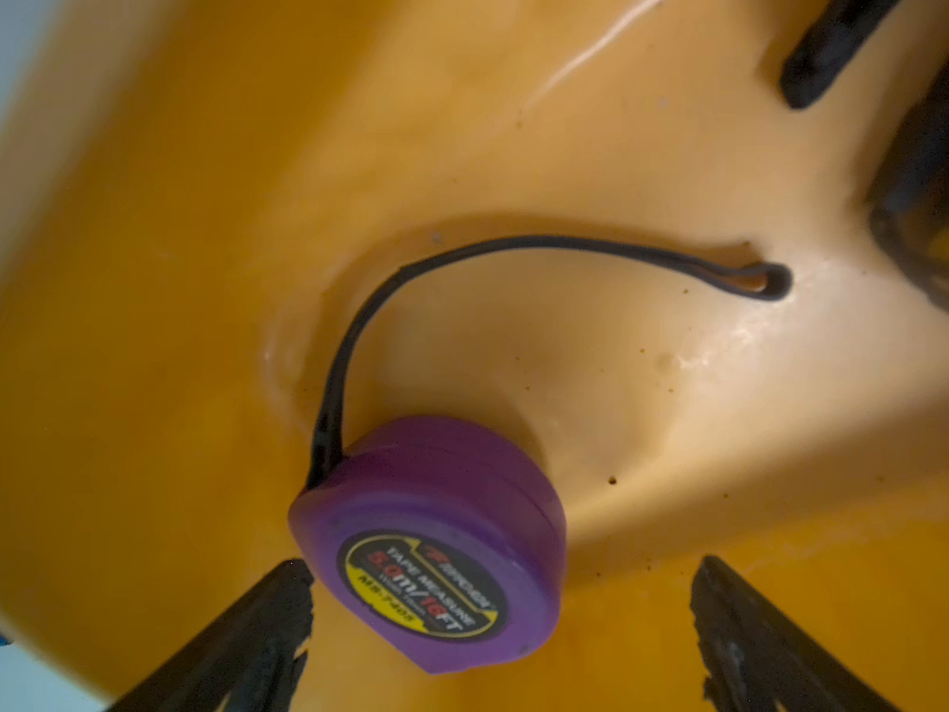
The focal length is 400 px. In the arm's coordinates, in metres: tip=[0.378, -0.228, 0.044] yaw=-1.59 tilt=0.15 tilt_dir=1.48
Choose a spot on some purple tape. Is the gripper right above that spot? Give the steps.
Purple tape: pixel (432, 555)
Where the gripper would land: (501, 577)
Offset right in the picture ≈ -0.016 m
Offset up in the picture ≈ 0.007 m
Picture right, in the arm's axes = (cos(yaw), sin(yaw)) = (cos(-1.59), sin(-1.59)) = (-0.019, -1.000)
Picture up, in the arm's axes = (-sin(yaw), cos(yaw)) = (1.000, -0.019)
Move = offset right × picture right + offset up × picture up = -0.016 × (-0.019, -1.000) + 0.007 × (1.000, -0.019) = (0.007, 0.016) m
New position = tip + move = (0.378, -0.228) + (0.007, 0.016) = (0.385, -0.212) m
Distance to move = √(0.007² + 0.016²) = 0.017 m
Lined up (within 0.02 m)? 0.017 < 0.02, so yes
